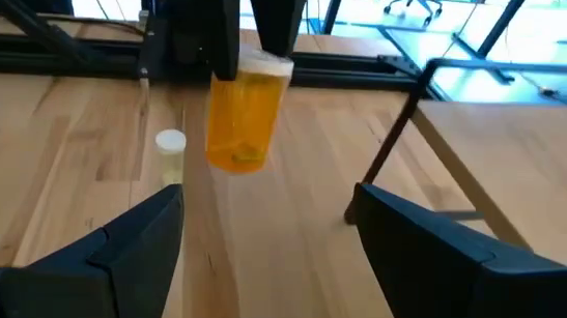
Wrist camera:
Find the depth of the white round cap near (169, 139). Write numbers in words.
thirty centimetres
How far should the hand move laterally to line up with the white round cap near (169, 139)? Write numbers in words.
eight centimetres to the left
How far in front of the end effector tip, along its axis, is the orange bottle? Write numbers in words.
nine centimetres
